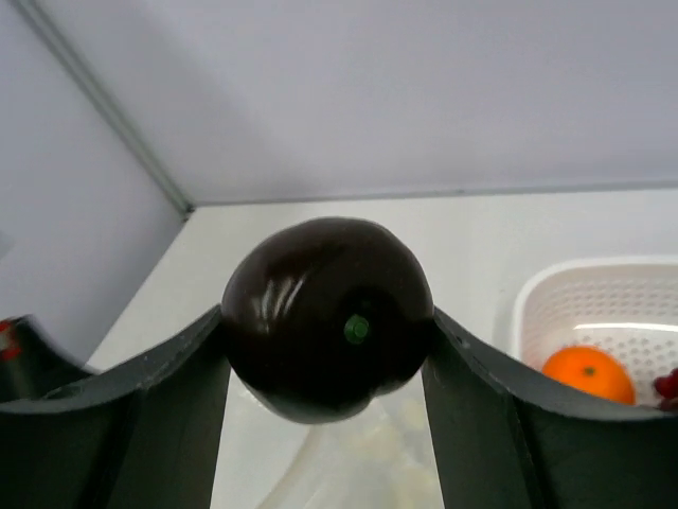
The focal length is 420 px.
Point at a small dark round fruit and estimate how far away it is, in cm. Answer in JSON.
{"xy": [328, 302], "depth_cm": 11.1}
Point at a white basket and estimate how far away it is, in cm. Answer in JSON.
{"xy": [612, 304], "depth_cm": 43.8}
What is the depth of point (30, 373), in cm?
23.7
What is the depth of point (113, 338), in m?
0.714
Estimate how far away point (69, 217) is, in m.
0.752
